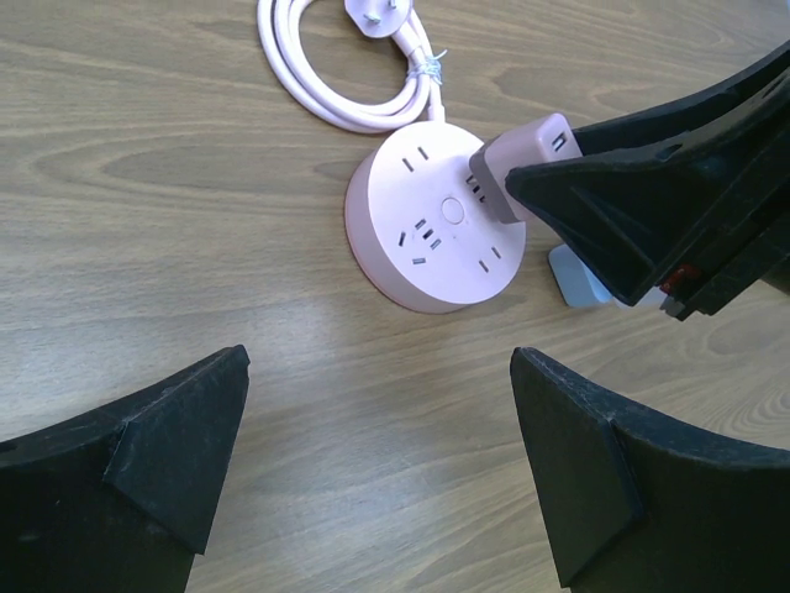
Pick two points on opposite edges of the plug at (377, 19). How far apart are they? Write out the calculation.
Actual span ≈ 3.1 cm
Edge pixels: (352, 19), (407, 19)
Span in the image = 407 - 352 = 55 px
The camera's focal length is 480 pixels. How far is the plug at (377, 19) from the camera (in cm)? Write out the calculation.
Depth = focal length × actual span / span in the image = 480 × 3.1 / 55 = 27.1 cm
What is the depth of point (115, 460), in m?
0.081
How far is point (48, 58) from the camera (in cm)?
20.0
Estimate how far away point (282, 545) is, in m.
0.211
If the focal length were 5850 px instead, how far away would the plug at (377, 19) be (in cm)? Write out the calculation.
Depth = focal length × actual span / span in the image = 5850 × 3.1 / 55 = 329.7 cm
